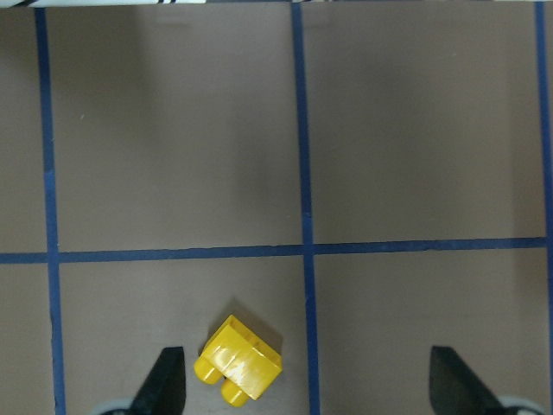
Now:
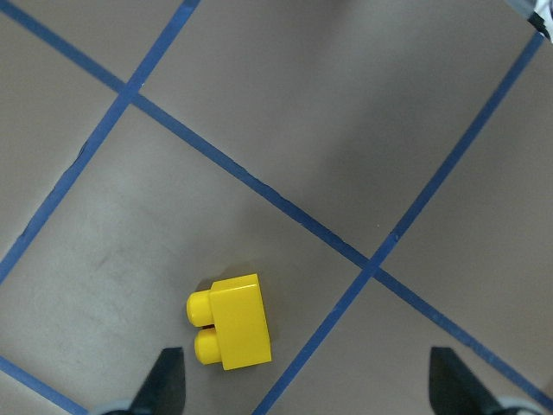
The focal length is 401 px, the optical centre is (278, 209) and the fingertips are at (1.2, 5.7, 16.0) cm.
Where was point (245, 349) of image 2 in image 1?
[259, 376]
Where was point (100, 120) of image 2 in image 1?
[48, 289]
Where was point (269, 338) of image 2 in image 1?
[274, 353]
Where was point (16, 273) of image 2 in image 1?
out of view
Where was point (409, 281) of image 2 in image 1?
[341, 238]
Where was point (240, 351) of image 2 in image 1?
[256, 379]
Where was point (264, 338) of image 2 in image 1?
[265, 359]
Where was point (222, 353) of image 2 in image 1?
[244, 389]
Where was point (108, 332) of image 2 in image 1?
out of view
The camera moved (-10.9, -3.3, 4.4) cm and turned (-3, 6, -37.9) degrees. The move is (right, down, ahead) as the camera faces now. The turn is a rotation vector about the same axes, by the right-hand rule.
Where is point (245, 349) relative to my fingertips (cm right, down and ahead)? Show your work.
In image 1: (259, 376)
Lens distortion: small
Without the rotation = (259, 376) rotated by (3, -6, 37.9) degrees = (127, 297)
Parallax in x = 127 − 245 = -118 px
Pixels from centre = 127 − 278 = -151 px
Depth = (focal length × move right − pixels from centre × move ahead) / parallax = (401 × (-10.9) − (-151) × 4.4) / (-118) = (-4370.9 − (-664.4)) / (-118) = -3706.5 / (-118) = 31.4 cm
Right of the camera = (x − centre x) × depth / focal length = (245 − 278) × 31.4 / 401 = -2.6 cm
Down from the camera = (y − centre y) × depth / focal length = (349 − 209) × 31.4 / 401 = 11.0 cm
From the fingertips = (right, down, depth) − fingertips = (-2.6, 11.0, 31.4) − (1.2, 5.7, 16.0) = (-3.8, 5.3, 15.4) cm
Is that point where the fingertips would close? no
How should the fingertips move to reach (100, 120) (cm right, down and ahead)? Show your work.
In image 1: (48, 289)
Lens distortion: small
Without the rotation = (48, 289) rotated by (3, -6, 37.9) degrees = (-3, 91)
Parallax in x = -3 − 100 = -103 px
Pixels from centre = -3 − 278 = -281 px
Depth = (focal length × move right − pixels from centre × move ahead) / parallax = (401 × (-10.9) − (-281) × 4.4) / (-103) = (-4370.9 − (-1236.4)) / (-103) = -3134.5 / (-103) = 30.4 cm
Right of the camera = (x − centre x) × depth / focal length = (100 − 278) × 30.4 / 401 = -13.5 cm
Down from the camera = (y − centre y) × depth / focal length = (120 − 209) × 30.4 / 401 = -6.7 cm
From the fingertips = (right, down, depth) − fingertips = (-13.5, -6.7, 30.4) − (1.2, 5.7, 16.0) = (-14.7, -12.4, 14.4) cm
Is that point where the fingertips would close? no
